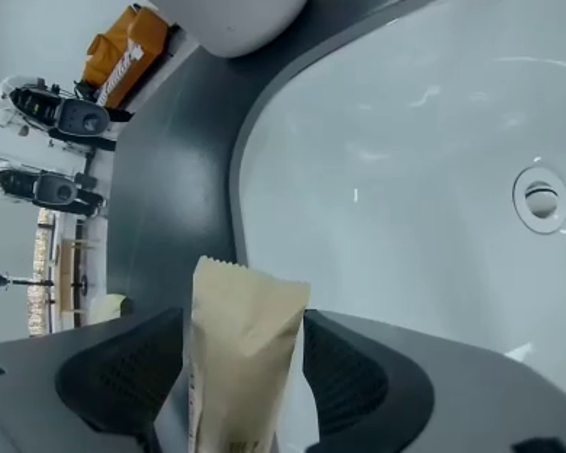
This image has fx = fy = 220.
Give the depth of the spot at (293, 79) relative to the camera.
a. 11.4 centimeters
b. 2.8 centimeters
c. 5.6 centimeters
a.
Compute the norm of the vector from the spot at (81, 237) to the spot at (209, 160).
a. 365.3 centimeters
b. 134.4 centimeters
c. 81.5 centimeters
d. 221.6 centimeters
a.
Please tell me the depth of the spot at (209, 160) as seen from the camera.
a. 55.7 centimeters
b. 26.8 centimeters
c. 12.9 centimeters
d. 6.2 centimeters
c.
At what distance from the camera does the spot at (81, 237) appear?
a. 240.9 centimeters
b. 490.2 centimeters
a.
